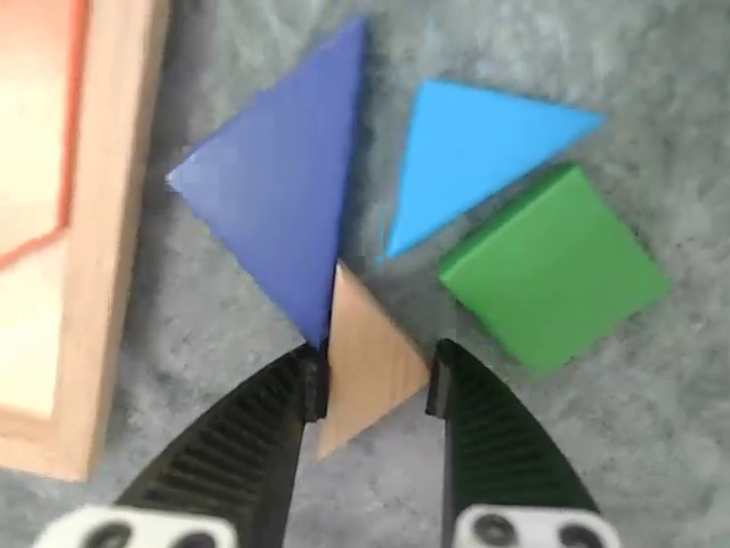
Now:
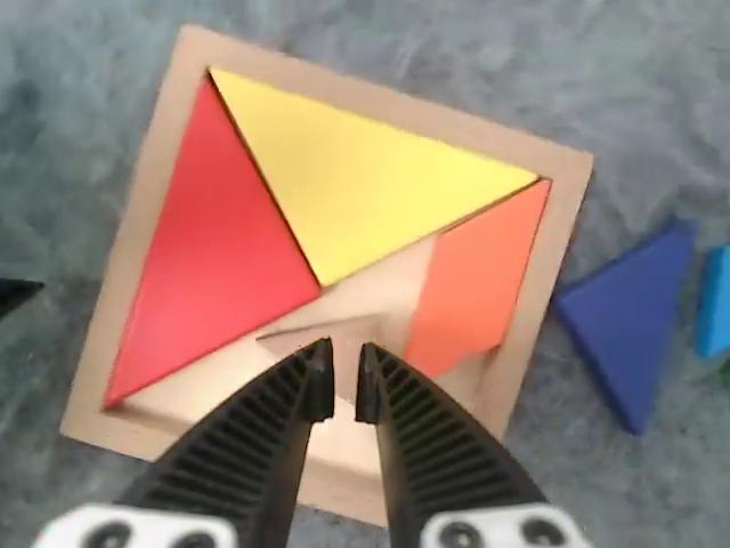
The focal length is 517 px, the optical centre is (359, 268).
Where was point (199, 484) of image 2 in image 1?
on the gripper
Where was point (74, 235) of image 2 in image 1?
out of view
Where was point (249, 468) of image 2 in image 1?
on the gripper
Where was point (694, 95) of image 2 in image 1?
out of view
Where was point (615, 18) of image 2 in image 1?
out of view
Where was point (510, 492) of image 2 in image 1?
on the gripper
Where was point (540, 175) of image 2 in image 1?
out of view
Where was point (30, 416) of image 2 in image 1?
out of view
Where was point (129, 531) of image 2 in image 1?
on the gripper
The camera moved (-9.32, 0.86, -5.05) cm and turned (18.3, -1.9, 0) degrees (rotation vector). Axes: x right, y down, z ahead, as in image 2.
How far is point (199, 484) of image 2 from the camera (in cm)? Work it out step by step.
Same point in image 1: it moves with the camera, so can't triangulate
Depth ≈ 8.0 cm
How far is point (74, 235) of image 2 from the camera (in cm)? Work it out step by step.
Same point in image 1: out of view, so can't triangulate
Depth ≈ 15.6 cm
